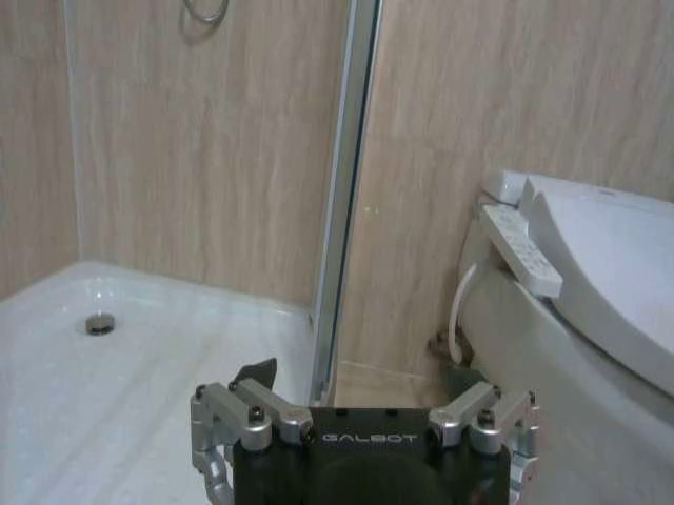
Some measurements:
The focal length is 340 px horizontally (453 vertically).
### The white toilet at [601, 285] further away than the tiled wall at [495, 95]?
nope

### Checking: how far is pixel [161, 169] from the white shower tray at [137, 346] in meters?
0.404 m or so.

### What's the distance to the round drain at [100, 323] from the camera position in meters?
Roughly 0.951 m from the viewpoint.

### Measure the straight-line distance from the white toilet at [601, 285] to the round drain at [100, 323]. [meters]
Roughly 1.184 m in a straight line.

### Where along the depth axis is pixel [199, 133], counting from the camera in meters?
About 1.035 m from the camera.

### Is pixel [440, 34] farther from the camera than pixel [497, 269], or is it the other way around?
Pixel [440, 34] is farther.

